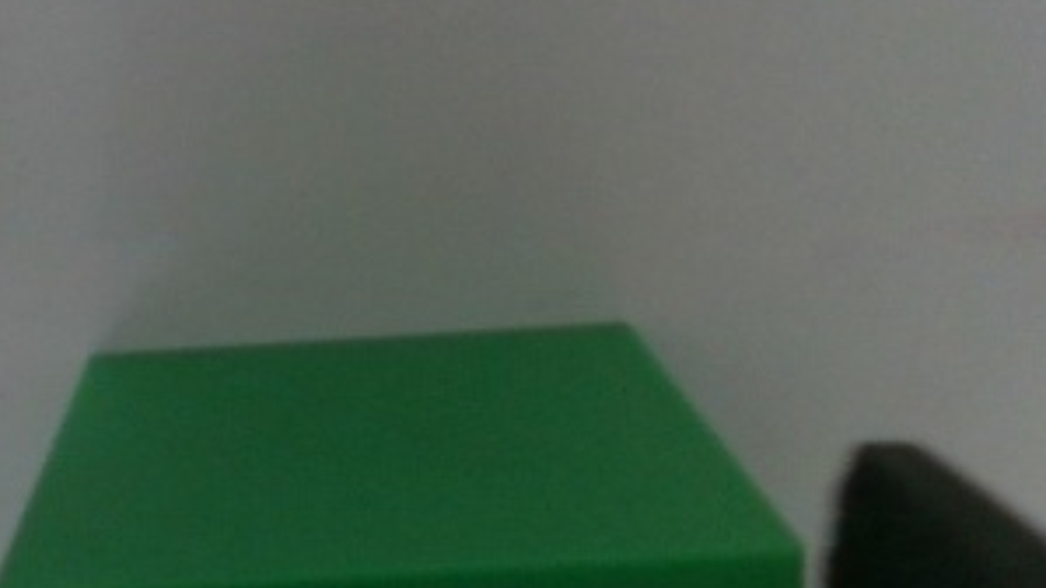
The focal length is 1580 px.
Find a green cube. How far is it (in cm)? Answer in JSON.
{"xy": [411, 551], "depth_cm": 10.6}
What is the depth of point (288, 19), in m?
0.150
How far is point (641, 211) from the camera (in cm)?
15.4
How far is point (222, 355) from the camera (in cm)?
15.4
